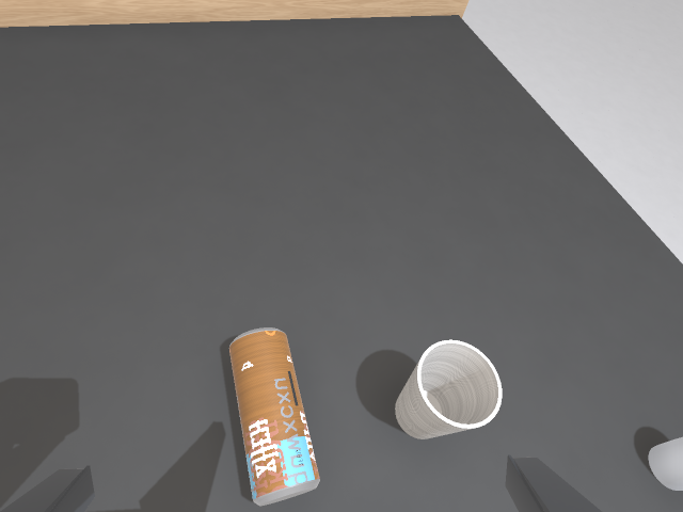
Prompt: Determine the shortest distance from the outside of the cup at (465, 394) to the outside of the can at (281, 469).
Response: approximately 9 centimetres

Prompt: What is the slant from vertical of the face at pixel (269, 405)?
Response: approximately 83°

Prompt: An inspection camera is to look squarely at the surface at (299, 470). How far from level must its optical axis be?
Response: approximately 69°

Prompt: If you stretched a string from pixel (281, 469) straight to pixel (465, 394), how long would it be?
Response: approximately 17 centimetres

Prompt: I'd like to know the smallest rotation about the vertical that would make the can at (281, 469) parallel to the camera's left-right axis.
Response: approximately 74°

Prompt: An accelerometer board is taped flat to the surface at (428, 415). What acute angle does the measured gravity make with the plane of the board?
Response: approximately 5°

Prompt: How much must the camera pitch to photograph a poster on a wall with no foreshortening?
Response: approximately 55°

